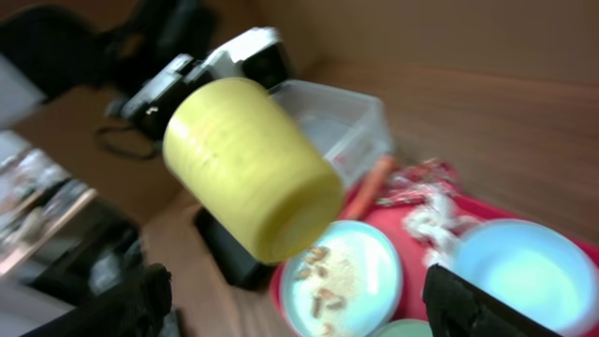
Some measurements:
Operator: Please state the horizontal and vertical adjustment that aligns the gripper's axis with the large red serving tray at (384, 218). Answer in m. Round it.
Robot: Right: 0.14 m, down: 0.20 m
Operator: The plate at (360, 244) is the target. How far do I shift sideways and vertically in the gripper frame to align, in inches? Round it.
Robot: Right: 4 in, down: 9 in
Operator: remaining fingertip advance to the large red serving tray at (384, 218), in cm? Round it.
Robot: 33 cm
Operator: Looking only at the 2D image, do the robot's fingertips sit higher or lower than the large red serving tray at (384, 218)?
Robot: Lower
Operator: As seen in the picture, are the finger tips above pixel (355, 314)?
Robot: Yes
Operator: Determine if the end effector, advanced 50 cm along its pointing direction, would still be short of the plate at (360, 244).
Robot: No
